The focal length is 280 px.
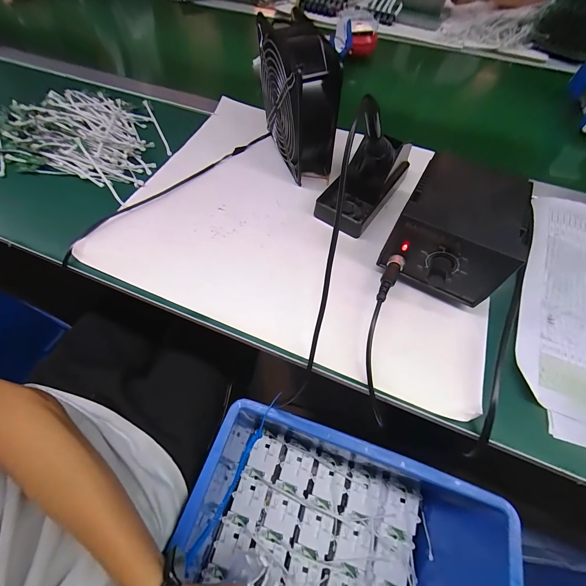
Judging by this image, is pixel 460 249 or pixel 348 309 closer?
pixel 460 249

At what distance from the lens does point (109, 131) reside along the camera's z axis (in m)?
0.44

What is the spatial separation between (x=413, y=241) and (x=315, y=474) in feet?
1.75

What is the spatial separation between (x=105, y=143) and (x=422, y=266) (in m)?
0.49

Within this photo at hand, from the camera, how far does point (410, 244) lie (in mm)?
288

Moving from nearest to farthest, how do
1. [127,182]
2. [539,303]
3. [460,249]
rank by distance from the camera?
[460,249], [539,303], [127,182]

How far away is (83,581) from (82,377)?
247 mm

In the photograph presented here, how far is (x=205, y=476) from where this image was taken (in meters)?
0.39

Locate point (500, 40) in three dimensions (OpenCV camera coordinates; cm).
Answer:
(43.1, -52.5, 58.3)

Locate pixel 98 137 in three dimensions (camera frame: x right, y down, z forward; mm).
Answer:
(-300, -240, 433)

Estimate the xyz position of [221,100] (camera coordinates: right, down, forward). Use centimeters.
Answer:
(-12.3, -33.1, 48.3)

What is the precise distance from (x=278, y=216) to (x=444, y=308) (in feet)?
0.78

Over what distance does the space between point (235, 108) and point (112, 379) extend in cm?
49.4

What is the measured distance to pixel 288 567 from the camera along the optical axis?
0.51 metres

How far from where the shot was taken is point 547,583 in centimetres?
59.3

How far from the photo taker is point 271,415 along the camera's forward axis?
0.42 m

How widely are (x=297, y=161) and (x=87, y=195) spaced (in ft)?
1.00

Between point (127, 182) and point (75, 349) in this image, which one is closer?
point (127, 182)

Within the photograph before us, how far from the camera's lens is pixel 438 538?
52.6 centimetres

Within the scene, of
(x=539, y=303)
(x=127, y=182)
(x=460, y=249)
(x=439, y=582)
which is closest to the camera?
(x=460, y=249)

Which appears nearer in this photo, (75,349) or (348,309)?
(348,309)

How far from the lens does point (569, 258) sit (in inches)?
13.31

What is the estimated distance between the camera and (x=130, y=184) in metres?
0.41
